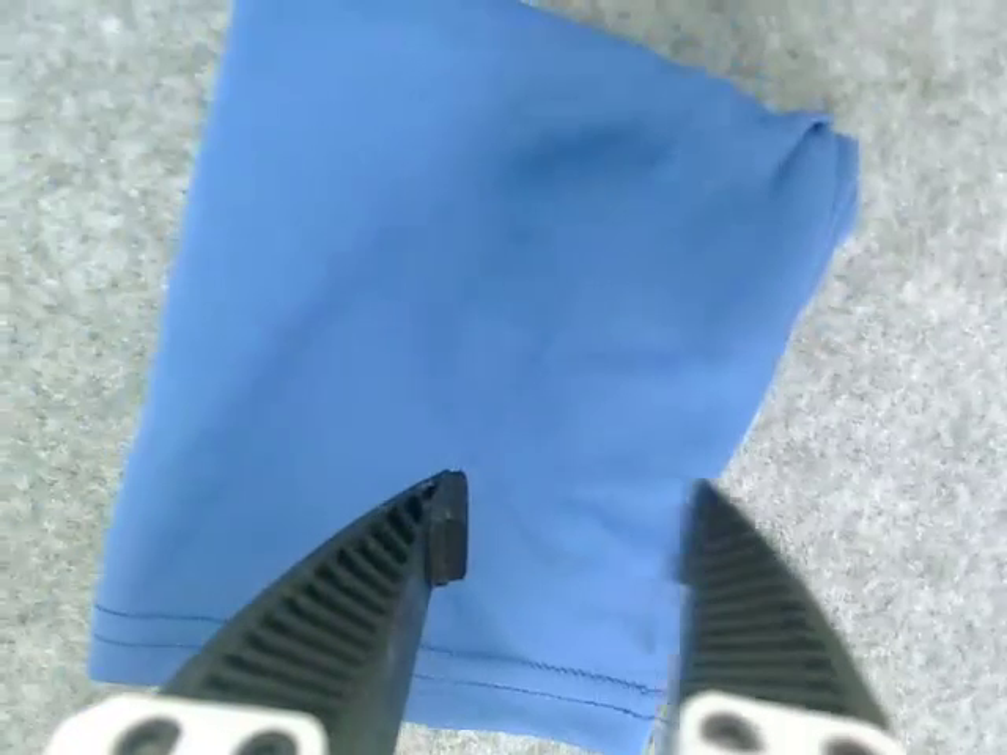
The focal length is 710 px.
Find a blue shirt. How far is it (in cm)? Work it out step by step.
Location: (490, 301)
Endpoints: (166, 307), (740, 442)
Size in pixels = √((740 - 166)² + (442 - 307)²) = 590 px
Real size ≈ 14.6 cm
Depth = focal length × real size / size in pixels = 710 × 14.6 / 590 = 17.6 cm
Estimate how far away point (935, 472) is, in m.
0.207
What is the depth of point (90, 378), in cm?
17.5
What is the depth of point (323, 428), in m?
0.174
